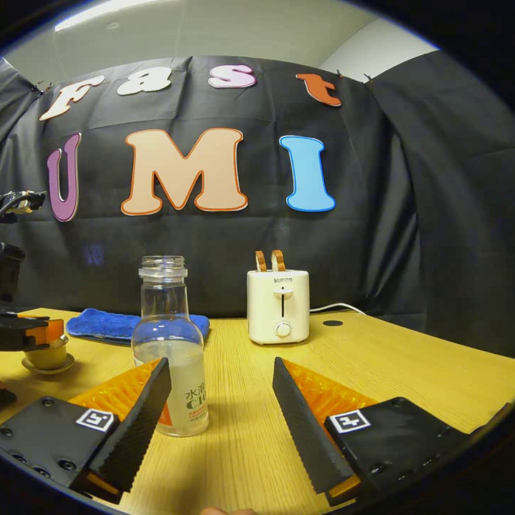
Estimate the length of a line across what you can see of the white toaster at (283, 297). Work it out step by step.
Actual span: about 12.7 cm
Edge pixels: (247, 297), (309, 297)
Apparent span = 309 - 247 = 62 px
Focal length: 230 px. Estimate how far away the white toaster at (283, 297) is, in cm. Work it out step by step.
Distance = focal length * actual span / apparent span = 230 * 12.7 / 62 = 47.1 cm
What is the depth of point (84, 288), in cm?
65.0
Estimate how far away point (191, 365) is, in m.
0.17
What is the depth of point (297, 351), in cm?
40.6
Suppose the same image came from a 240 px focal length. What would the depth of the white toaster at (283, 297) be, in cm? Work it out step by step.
Distance = focal length * actual span / apparent span = 240 * 12.7 / 62 = 49.2 cm
